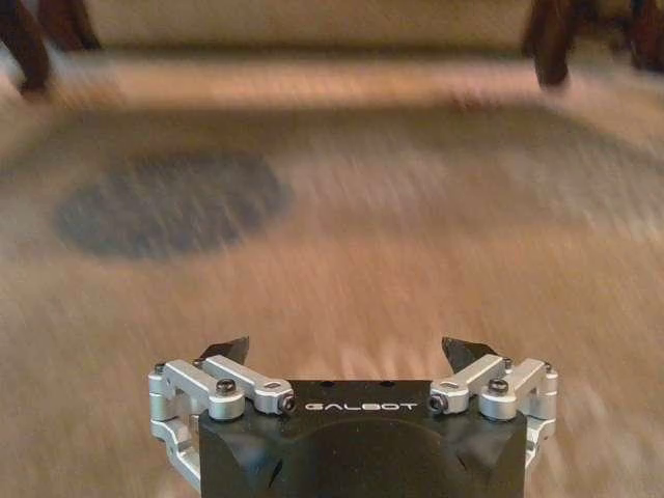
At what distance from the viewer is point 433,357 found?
0.363 metres
